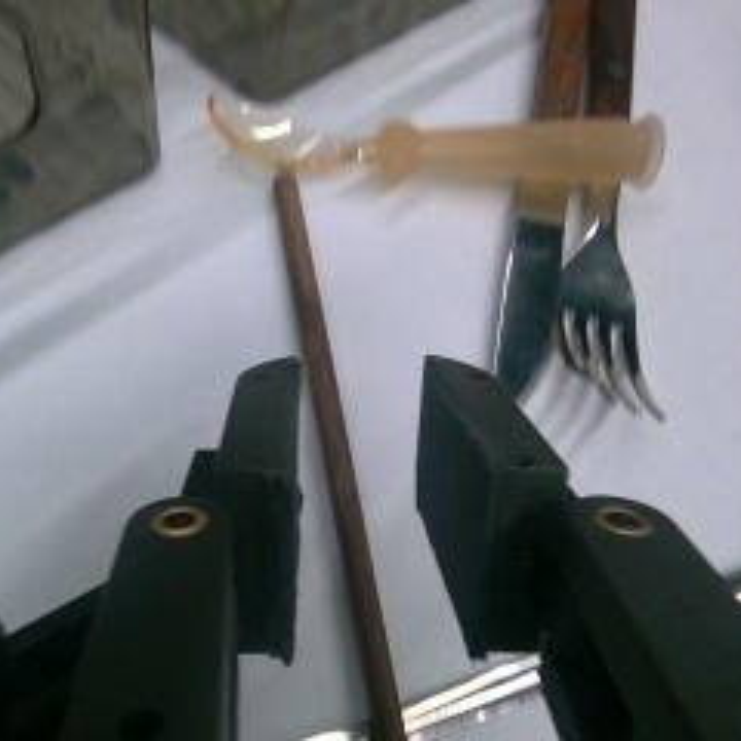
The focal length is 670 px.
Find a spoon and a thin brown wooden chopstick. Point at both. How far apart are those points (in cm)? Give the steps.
Spoon: at (578, 149), depth ~ 18.6 cm
Thin brown wooden chopstick: at (347, 510), depth ~ 14.5 cm
Difference in the image plane ~ 11.4 cm
Depth difference = 18.6 - 14.5 = 4.1 cm
Distance = sqrt(difference in the image plane**2 + depth difference**2) = sqrt(11.4**2 + 4.1**2) = 12.1 cm
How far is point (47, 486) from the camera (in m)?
0.143
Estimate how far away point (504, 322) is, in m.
0.175
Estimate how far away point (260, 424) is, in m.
0.086
